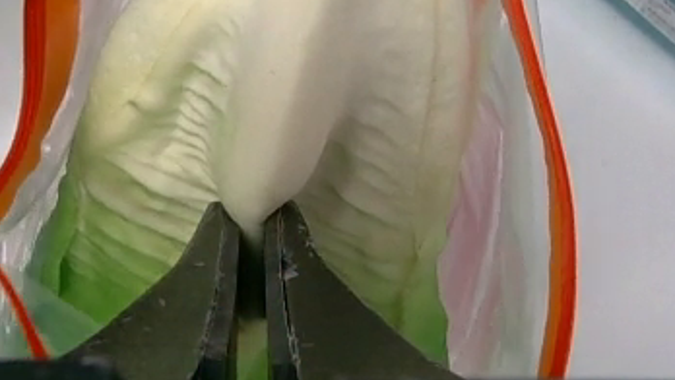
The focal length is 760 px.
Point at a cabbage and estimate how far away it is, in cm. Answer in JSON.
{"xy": [289, 59], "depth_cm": 12.6}
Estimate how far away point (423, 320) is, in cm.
15.1
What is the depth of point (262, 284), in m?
0.101
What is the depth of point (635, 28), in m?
0.399
